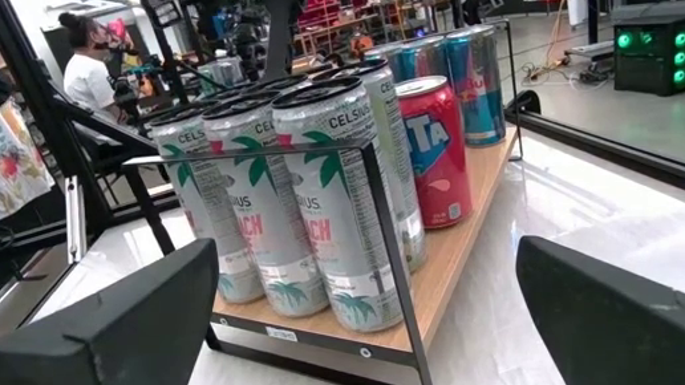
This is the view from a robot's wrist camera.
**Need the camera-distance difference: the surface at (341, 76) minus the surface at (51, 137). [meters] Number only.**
-0.441

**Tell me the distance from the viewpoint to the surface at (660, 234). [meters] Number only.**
0.375

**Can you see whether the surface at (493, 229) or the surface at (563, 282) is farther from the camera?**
surface at (493, 229)

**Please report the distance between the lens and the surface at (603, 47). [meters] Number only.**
3.924

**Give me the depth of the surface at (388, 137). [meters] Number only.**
0.282

